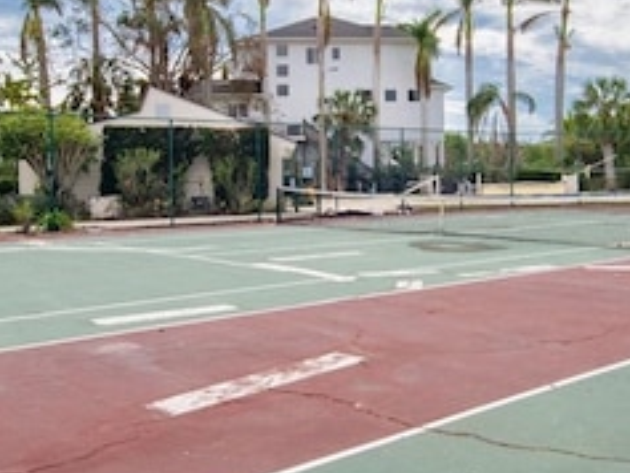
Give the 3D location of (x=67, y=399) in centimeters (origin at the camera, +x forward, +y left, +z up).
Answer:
(667, 191, -126)

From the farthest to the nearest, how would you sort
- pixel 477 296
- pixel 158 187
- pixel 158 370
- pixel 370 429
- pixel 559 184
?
pixel 559 184
pixel 158 187
pixel 477 296
pixel 158 370
pixel 370 429

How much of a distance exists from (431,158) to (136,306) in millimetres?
39064

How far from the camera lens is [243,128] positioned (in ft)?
102

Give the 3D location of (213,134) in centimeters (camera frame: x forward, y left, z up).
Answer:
(3022, 365, 385)

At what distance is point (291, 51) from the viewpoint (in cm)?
6436

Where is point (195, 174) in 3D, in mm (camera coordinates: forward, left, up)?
(30257, 4312, 2374)

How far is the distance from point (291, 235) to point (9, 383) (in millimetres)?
14778

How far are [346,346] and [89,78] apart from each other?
4120cm

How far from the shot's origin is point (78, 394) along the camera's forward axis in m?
6.80

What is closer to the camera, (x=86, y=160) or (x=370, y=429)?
(x=370, y=429)

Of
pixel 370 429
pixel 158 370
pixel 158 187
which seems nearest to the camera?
pixel 370 429

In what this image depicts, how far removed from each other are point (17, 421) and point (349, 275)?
7.79 metres

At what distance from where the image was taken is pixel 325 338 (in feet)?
28.2

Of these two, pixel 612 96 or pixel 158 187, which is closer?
pixel 158 187

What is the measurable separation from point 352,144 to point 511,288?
24.6 metres

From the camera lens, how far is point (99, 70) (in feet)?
149

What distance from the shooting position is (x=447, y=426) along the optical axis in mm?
5745

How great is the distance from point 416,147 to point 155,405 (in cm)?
3442

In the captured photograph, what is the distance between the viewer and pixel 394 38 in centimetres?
6244

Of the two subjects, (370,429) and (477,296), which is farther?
(477,296)

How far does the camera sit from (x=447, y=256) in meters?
16.0

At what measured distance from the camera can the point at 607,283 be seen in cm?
1218
